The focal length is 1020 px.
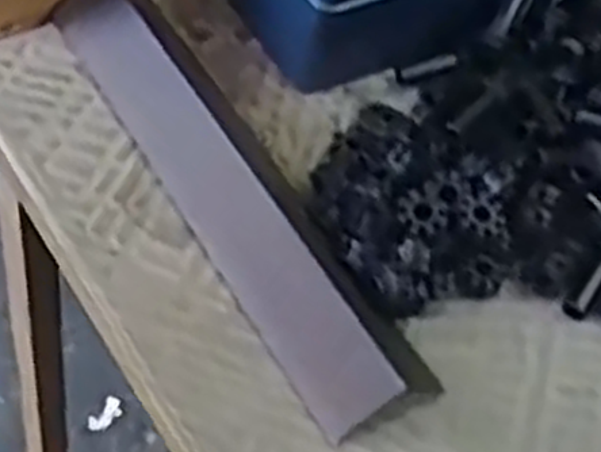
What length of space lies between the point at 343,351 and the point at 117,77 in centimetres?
17.1

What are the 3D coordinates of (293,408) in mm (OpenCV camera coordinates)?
(-3, 66, 384)

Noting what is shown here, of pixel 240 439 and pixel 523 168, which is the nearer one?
pixel 240 439

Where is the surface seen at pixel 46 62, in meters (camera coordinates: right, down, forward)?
(-0.118, -0.076, 0.465)

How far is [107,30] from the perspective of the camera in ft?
1.557

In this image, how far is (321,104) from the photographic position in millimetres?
483

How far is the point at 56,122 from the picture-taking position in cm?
44.5

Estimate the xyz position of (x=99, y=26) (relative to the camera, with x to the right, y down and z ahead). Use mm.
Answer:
(-95, -95, 476)

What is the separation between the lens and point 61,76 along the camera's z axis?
0.461m

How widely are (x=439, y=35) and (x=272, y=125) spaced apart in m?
0.092

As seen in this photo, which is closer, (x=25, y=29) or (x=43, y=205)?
(x=43, y=205)

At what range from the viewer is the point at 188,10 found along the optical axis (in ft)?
1.643

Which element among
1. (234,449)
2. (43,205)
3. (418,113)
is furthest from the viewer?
(418,113)

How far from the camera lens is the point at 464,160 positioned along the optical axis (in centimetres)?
44.7

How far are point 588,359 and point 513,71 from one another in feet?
0.440

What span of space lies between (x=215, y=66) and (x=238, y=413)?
0.173 meters

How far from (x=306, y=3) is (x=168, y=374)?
6.89 inches

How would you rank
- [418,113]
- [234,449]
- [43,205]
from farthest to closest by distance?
[418,113] > [43,205] > [234,449]

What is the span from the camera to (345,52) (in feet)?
1.551

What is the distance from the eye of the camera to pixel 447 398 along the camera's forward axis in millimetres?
398

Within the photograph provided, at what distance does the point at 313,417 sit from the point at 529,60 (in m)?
0.198

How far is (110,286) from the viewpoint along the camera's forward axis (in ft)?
1.320

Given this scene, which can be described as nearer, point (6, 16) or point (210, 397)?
point (210, 397)
